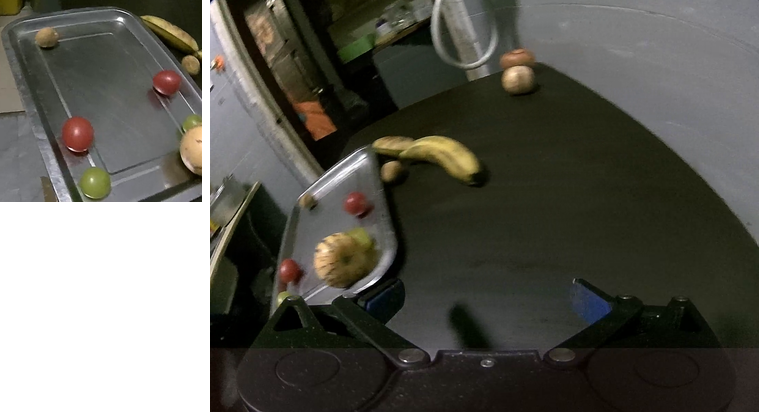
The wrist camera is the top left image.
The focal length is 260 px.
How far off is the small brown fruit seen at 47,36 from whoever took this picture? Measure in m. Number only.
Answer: 0.322
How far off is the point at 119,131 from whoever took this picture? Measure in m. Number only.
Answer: 0.270
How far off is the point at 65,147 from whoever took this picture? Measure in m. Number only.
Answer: 0.244
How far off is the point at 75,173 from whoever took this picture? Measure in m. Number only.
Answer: 0.229
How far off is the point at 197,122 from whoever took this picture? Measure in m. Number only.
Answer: 0.270
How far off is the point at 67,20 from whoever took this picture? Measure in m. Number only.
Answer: 0.379
